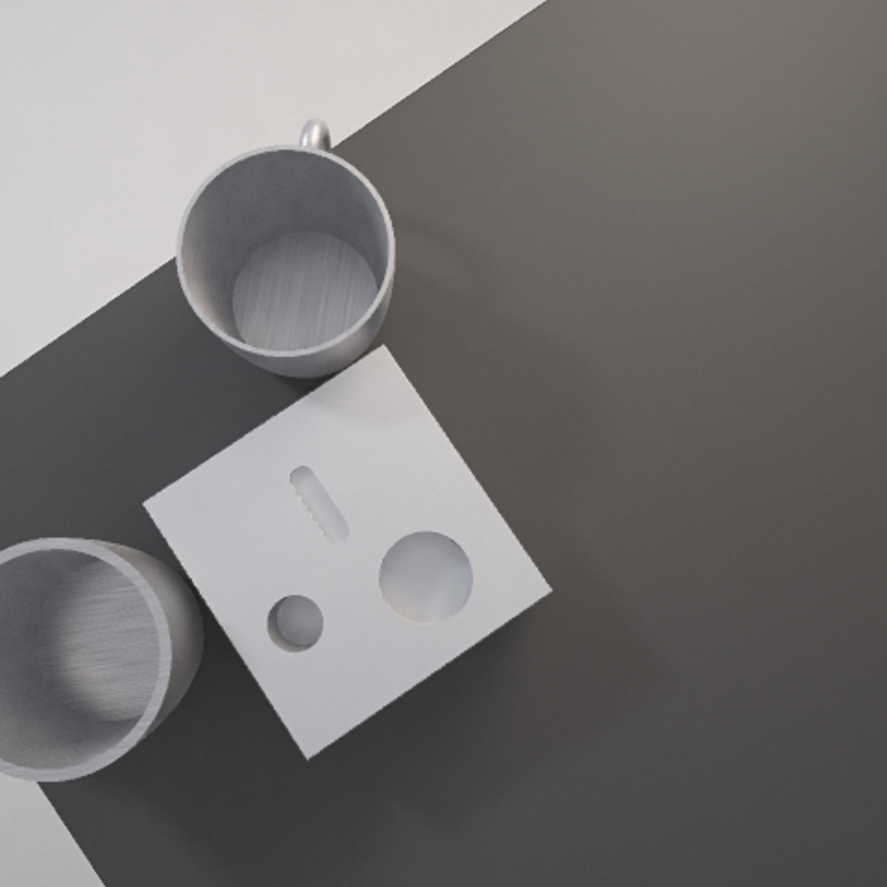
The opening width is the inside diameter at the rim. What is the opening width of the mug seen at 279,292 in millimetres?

88

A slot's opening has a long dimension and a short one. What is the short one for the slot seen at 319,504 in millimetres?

11

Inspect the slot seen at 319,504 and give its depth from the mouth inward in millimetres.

4

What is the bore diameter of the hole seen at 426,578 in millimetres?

41

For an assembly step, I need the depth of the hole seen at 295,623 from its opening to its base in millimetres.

34

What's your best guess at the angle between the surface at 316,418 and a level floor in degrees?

0

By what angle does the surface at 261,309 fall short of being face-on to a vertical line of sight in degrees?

0

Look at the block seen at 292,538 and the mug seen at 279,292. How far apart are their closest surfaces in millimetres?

5

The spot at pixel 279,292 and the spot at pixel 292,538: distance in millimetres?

136

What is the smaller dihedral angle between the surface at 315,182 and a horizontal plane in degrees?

87

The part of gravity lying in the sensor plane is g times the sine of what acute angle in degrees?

7

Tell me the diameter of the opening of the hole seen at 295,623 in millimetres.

25

